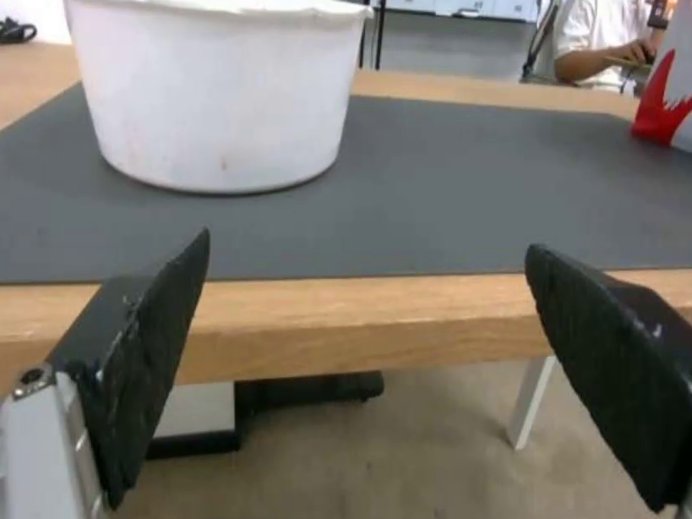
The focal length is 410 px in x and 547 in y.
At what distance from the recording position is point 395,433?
121.6 cm

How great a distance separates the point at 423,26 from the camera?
302.4 centimetres

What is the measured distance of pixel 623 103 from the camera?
0.82m

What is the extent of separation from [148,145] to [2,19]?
0.66 m

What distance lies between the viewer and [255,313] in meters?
0.20

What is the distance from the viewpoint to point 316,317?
0.690ft

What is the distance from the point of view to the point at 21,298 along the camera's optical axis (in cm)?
19.2

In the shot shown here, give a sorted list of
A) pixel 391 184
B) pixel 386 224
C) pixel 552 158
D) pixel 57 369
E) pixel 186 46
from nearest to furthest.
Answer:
pixel 57 369, pixel 186 46, pixel 386 224, pixel 391 184, pixel 552 158

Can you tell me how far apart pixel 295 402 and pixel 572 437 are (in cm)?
85.9

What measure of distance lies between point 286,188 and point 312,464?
911 mm

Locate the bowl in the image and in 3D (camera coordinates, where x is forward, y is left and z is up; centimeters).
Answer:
[213, 85], at (24.8, 8.1, 8.0)

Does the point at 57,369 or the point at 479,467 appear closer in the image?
the point at 57,369

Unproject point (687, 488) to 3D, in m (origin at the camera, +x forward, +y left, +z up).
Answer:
(0.077, -0.063, -0.032)

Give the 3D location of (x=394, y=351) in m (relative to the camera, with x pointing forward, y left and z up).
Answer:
(0.222, -0.026, -0.037)

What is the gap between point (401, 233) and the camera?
0.28 m

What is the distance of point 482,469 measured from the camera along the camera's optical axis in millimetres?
1155

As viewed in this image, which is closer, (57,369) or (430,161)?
(57,369)

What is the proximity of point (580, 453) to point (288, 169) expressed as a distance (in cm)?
128.7
